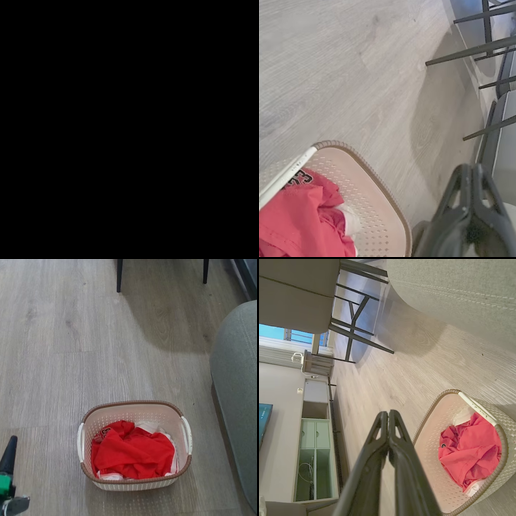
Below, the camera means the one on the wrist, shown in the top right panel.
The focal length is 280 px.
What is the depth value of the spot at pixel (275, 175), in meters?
0.422
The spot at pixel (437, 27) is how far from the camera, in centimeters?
122.4
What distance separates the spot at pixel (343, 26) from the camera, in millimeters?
768
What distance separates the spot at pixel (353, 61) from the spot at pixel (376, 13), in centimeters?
21.8
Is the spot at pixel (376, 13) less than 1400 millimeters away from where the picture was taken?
yes
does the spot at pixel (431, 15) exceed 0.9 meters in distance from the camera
yes
